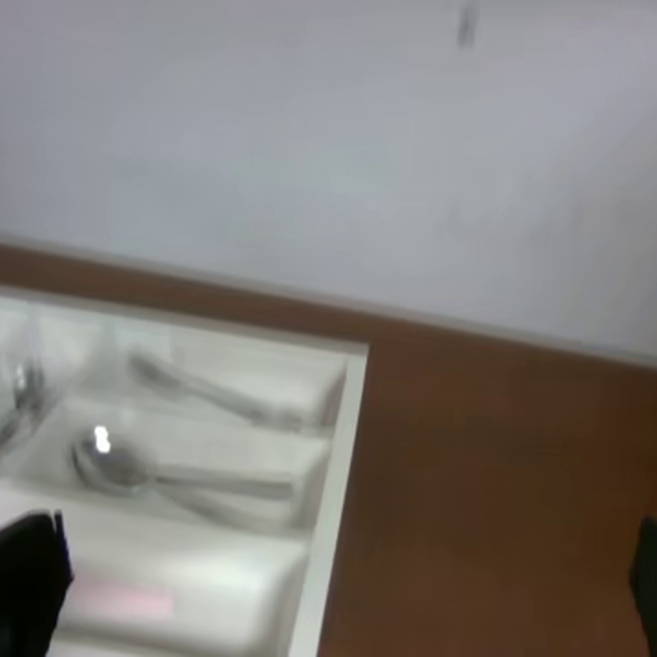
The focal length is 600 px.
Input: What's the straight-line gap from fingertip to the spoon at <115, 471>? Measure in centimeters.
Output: 44.7 centimeters.
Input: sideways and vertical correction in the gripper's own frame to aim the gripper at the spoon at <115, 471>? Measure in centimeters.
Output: 19.1 centimeters left / 24.2 centimeters down.
